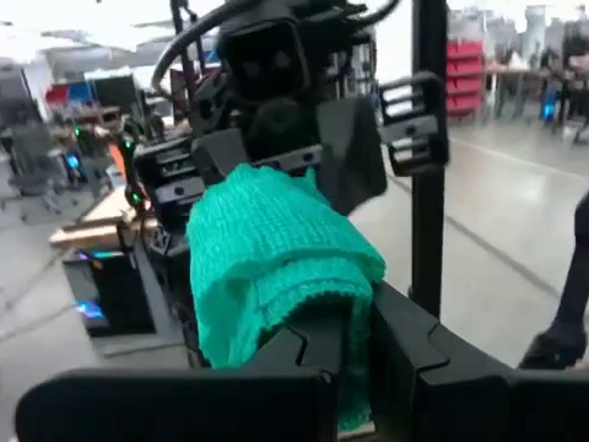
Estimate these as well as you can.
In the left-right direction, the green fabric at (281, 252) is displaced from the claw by 1.8cm to the left.
